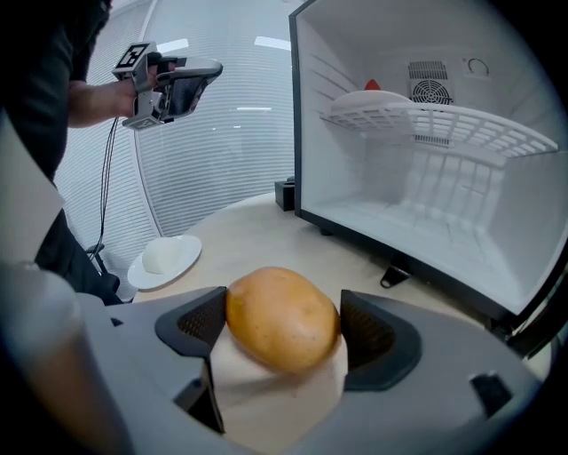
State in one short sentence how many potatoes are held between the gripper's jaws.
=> There is one potato between the jaws.
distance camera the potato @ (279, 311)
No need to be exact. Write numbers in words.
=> Six centimetres.
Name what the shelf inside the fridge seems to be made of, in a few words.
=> White plastic or coated wire
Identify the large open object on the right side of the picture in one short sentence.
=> It is a small fridge with its white interior showing.
